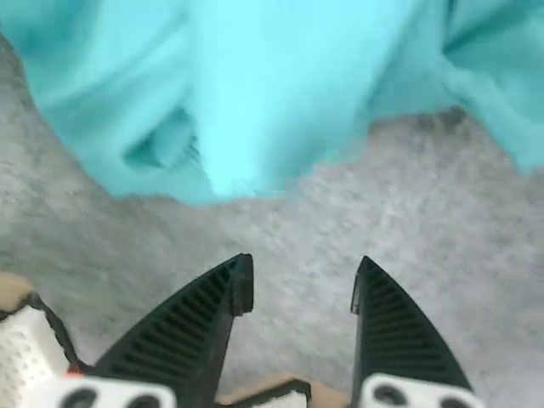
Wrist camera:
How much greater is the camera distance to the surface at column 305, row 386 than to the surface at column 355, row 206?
About 7.5 centimeters
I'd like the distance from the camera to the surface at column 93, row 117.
About 15.4 centimeters
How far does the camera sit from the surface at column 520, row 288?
About 21.8 centimeters
